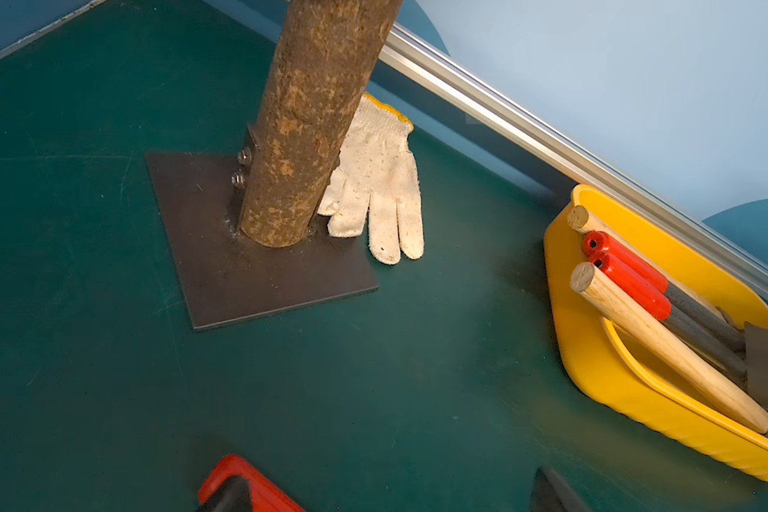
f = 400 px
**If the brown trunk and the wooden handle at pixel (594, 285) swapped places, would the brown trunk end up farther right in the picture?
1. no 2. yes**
2. yes

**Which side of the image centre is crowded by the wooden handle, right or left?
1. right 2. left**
1. right

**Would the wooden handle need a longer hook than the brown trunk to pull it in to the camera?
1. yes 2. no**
1. yes

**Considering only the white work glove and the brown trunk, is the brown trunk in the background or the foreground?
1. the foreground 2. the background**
1. the foreground

